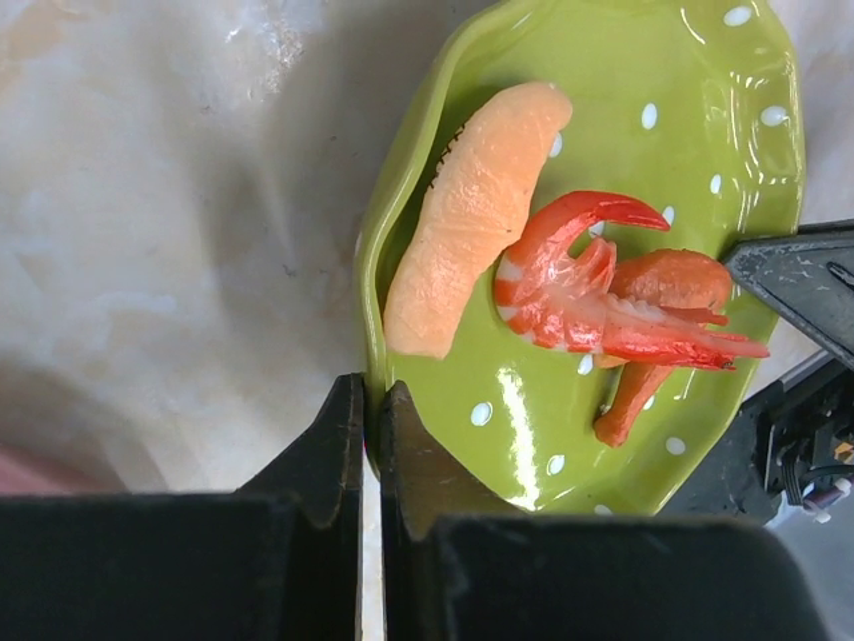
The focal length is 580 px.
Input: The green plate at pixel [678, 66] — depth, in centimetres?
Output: 17.8 cm.
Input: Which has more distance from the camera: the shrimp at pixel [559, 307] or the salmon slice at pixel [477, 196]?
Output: The shrimp sits farther back.
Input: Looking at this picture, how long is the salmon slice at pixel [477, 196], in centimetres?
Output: 6.9 cm.
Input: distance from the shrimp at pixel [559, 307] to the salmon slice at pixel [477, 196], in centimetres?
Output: That's roughly 4.2 cm.
